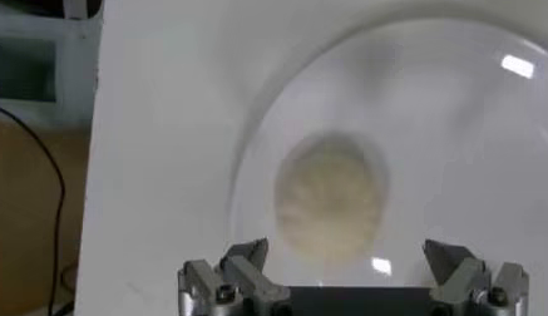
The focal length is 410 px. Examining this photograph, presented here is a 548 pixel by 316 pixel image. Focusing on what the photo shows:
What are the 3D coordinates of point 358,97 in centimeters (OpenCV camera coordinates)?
(6.5, -4.7, 31.1)

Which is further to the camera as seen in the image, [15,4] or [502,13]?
[15,4]

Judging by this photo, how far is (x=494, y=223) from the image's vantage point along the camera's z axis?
12.22 inches

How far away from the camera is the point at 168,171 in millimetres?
333

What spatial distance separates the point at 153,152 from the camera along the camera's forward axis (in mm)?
334

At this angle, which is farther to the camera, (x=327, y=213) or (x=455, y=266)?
(x=327, y=213)

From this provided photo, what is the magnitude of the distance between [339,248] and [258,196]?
0.248 feet

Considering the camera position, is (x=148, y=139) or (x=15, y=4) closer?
(x=148, y=139)

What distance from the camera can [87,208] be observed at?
33.8 centimetres

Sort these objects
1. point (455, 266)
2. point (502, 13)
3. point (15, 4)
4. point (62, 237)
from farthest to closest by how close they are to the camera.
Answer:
point (62, 237)
point (15, 4)
point (502, 13)
point (455, 266)

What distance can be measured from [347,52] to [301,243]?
0.152 metres

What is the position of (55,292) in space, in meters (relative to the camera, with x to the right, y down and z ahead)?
(-0.539, 0.336, 1.105)

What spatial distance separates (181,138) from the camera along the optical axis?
0.332 meters

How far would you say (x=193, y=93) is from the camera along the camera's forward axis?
0.331 m

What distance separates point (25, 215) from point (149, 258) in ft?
3.040

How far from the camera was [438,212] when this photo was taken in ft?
1.031

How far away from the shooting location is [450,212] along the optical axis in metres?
0.313

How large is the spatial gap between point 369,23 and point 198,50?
0.136m

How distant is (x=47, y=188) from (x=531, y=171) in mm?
1102

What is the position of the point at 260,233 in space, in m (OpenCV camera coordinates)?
(-0.010, 0.058, 0.320)

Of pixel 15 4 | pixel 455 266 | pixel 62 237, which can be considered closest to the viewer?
pixel 455 266

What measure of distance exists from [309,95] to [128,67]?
143 millimetres

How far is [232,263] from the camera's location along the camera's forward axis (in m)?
0.178
